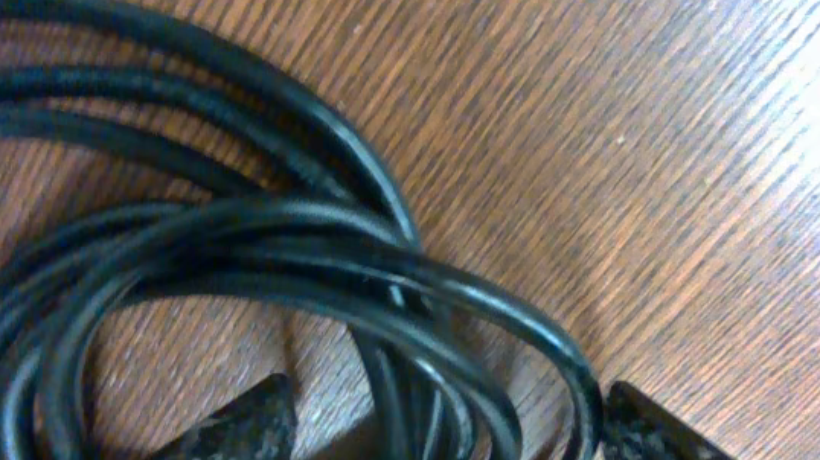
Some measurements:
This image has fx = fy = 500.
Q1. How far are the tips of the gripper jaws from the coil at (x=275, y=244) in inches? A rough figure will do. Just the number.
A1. 2

